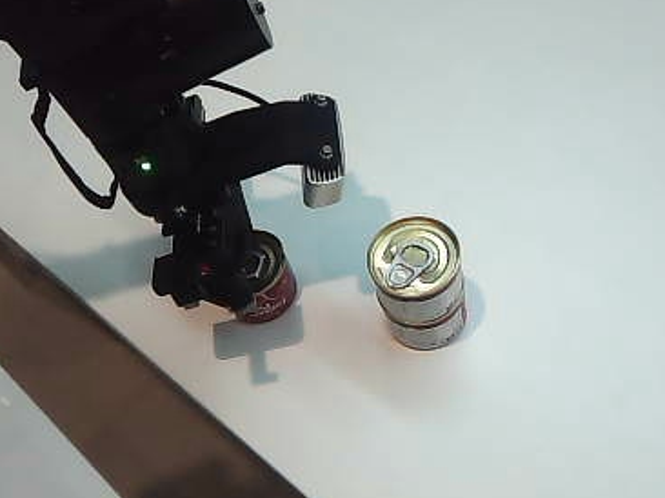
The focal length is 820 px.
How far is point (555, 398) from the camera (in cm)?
49.1
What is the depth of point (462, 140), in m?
0.603
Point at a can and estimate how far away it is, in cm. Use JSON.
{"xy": [413, 253], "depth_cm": 48.1}
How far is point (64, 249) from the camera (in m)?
0.649
